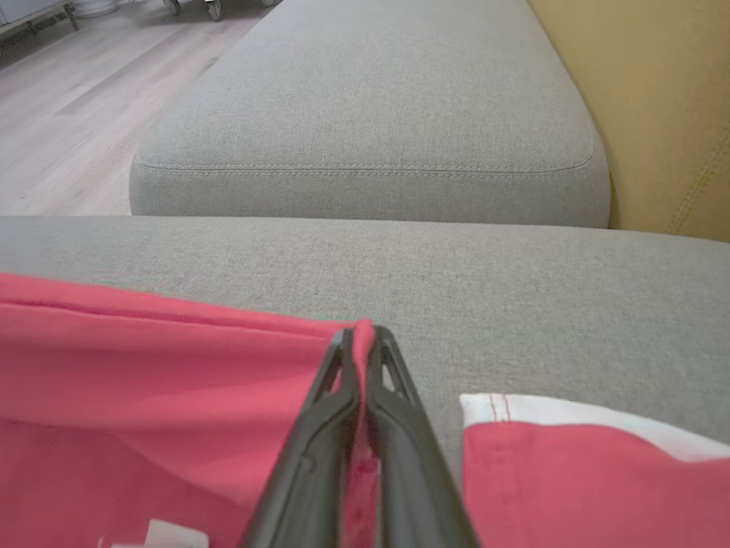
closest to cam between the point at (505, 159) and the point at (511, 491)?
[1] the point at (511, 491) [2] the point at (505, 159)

[1]

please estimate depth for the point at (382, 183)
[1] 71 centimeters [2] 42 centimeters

[2]

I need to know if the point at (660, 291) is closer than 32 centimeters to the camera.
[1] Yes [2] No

[1]

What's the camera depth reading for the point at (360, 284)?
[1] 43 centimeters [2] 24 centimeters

[2]

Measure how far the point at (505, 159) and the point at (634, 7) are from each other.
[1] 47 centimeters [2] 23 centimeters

[2]

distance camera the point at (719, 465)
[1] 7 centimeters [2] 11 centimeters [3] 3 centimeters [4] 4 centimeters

[2]

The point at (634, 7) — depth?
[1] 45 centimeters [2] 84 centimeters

[1]

